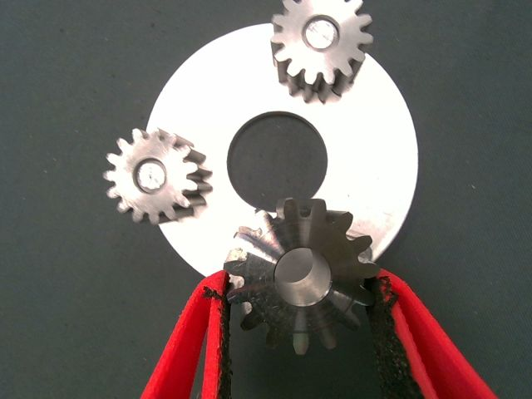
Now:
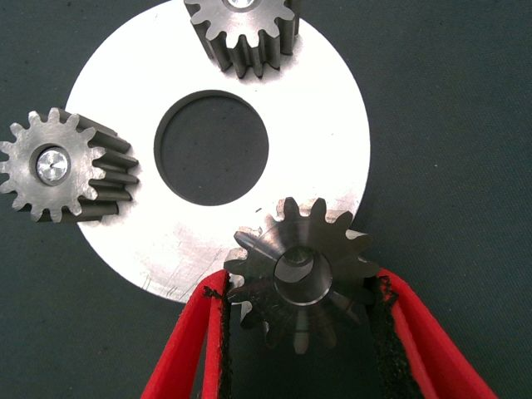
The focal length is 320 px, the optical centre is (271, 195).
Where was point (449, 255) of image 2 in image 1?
[478, 266]
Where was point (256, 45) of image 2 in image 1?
[331, 81]
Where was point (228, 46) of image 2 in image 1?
[306, 81]
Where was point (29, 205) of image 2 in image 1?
[131, 209]
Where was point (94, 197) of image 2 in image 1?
[186, 205]
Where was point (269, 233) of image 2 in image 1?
moved
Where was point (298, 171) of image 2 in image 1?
[352, 187]
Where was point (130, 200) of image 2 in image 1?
[204, 204]
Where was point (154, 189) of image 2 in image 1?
[224, 195]
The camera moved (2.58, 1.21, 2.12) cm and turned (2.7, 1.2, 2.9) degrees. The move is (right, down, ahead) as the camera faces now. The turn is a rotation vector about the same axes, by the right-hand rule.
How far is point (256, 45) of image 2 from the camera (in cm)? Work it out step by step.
Match in image 1: (331, 81)
Lens distortion: small
Corrected for the turn = (331, 81) rotated by (-2.7, -1.2, -2.9) degrees = (318, 95)
Disparity in x = 318 - 256 = 62 px
Pixels from centre = 318 - 271 = 47 px
Depth = (focal length × move right - pixels from centre × move ahead) / disparity = (320 × 2.58 - 47 × 2.12) / 62 = (825.6 - 99.64) / 62 = 725.96 / 62 = 11.7 cm
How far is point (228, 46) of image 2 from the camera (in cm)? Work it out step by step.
Match in image 1: (306, 81)
Lens distortion: small
Corrected for the turn = (306, 81) rotated by (-2.7, -1.2, -2.9) degrees = (293, 96)
Disparity in x = 293 - 228 = 65 px
Pixels from centre = 293 - 271 = 22 px
Depth = (focal length × move right - pixels from centre × move ahead) / disparity = (320 × 2.58 - 22 × 2.12) / 65 = (825.6 - 46.64) / 65 = 778.96 / 65 = 12.0 cm
